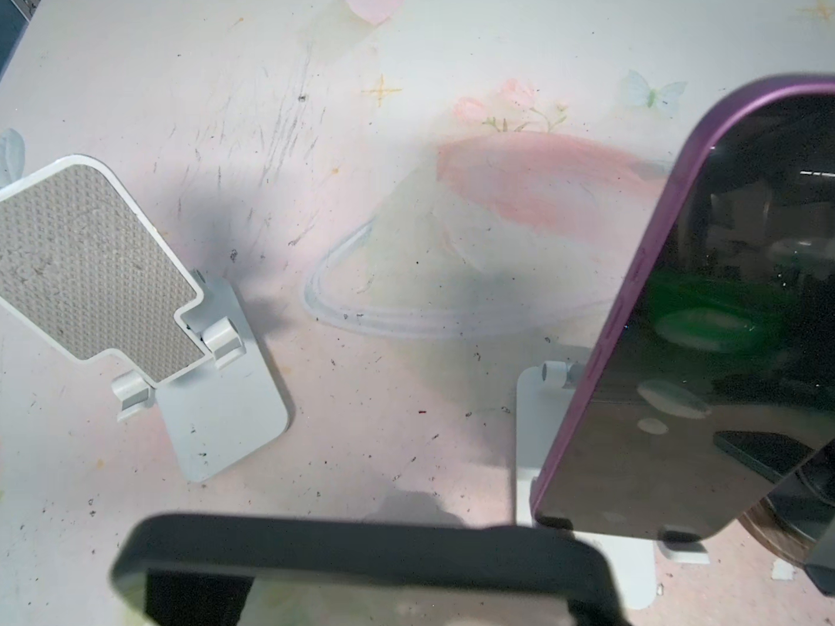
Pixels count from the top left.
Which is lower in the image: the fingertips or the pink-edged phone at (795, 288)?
The fingertips are lower in the image.

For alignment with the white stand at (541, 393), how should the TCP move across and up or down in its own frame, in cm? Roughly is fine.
The gripper should go 8 centimeters right and 3 centimeters down.

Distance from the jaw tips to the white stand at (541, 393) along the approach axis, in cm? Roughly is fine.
Looks like 13 centimeters.

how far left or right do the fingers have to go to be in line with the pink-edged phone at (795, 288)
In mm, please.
Should be 84 millimeters right.

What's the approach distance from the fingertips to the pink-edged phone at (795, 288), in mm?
I'd say 18 millimeters.

